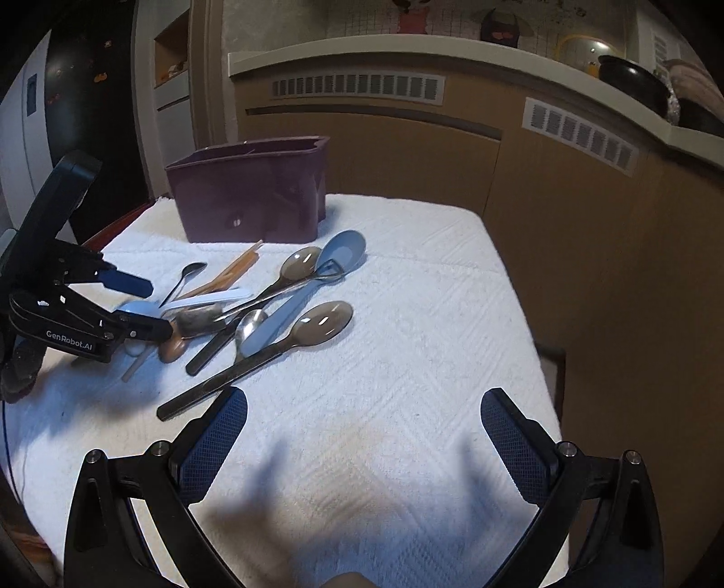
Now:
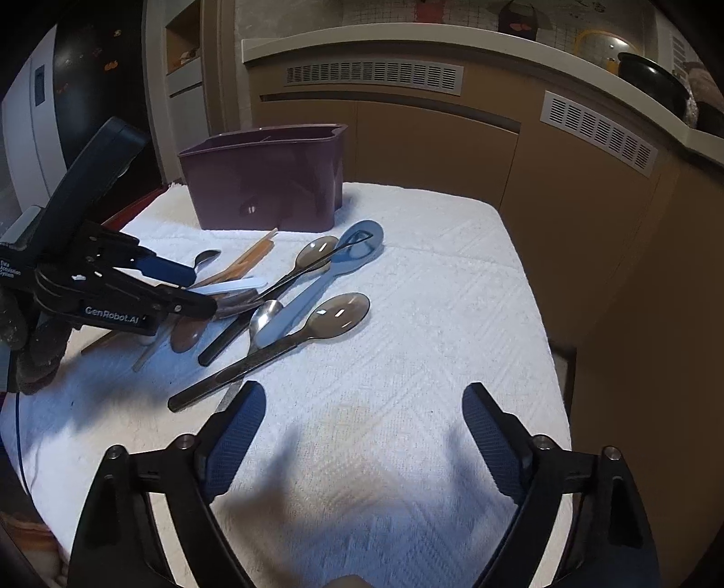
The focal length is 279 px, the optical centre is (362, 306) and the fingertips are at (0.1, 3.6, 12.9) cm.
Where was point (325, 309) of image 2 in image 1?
[309, 317]
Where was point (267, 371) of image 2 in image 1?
[253, 379]
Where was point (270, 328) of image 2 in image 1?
[256, 337]
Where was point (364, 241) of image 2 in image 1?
[347, 250]
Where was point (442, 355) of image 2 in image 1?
[426, 359]
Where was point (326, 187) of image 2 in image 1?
[309, 199]
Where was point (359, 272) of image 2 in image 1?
[343, 281]
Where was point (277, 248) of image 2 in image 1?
[262, 260]
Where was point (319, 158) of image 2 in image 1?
[302, 170]
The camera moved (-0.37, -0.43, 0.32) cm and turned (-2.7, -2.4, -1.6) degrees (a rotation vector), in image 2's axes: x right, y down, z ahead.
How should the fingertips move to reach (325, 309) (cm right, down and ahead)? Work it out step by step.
In image 1: (309, 317)
Lens distortion: small
Corrected for the turn = (309, 317) rotated by (2.7, 2.4, 1.6) degrees = (321, 303)
Shift in y = 303 - 309 = -6 px, too small to triangulate
Depth ≈ 20.5 cm
Right of the camera = (x - centre x) * depth / focal length = (325 - 362) * 20.5 / 279 = -2.7 cm
Down from the camera = (y - centre y) * depth / focal length = (309 - 306) * 20.5 / 279 = 0.2 cm
From the fingertips = (right, down, depth) - fingertips = (-2.7, 0.2, 20.5) - (0.1, 3.6, 12.9) = (-2.8, -3.4, 7.6) cm
Between the fingers? no
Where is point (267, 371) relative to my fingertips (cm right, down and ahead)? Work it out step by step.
In image 1: (253, 379)
Lens distortion: too large to triangulate
Depth ≈ 17.9 cm
Right of the camera ≈ -6.5 cm
Down from the camera ≈ 4.4 cm
From the fingertips = (right, down, depth) - fingertips = (-6.5, 4.4, 17.9) - (0.1, 3.6, 12.9) = (-6.6, 0.8, 5.0) cm
Between the fingers? no
